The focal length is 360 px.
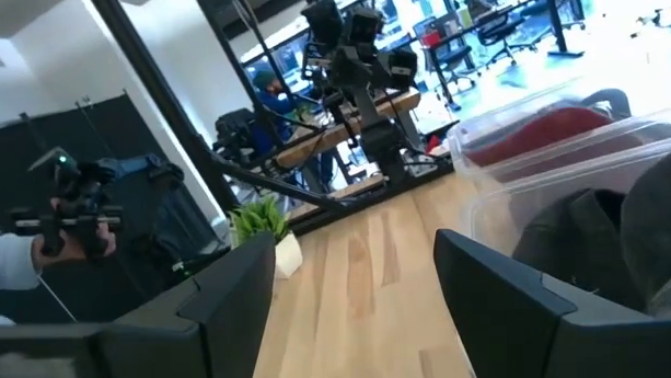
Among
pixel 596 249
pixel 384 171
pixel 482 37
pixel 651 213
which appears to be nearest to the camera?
pixel 651 213

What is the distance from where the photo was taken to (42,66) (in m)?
3.53

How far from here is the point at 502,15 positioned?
421.1 centimetres

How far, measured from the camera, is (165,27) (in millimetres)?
3777

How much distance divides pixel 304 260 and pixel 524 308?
65.1 centimetres

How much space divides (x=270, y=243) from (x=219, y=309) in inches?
1.41

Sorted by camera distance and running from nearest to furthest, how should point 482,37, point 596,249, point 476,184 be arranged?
point 596,249 → point 476,184 → point 482,37

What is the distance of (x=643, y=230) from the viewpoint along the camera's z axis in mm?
209

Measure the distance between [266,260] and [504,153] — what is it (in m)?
0.33

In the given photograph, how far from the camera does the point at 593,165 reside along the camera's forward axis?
0.911 ft

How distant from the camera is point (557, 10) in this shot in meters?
4.11

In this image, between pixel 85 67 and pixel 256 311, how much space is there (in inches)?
175.10

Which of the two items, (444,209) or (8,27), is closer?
(444,209)

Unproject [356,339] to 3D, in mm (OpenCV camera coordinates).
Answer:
(26, 189, 447)

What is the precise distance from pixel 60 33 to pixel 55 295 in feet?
8.56

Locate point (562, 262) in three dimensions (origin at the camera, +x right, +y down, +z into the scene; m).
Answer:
(0.175, 0.057, 0.276)

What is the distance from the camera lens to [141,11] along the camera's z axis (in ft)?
12.24

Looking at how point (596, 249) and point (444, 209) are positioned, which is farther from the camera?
point (444, 209)

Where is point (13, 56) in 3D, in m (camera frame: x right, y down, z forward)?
(-3.198, -1.316, 3.454)

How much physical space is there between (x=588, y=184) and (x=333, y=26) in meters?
0.45

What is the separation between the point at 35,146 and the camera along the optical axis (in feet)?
9.09

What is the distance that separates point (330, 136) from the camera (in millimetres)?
1856

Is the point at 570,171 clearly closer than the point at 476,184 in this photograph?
Yes
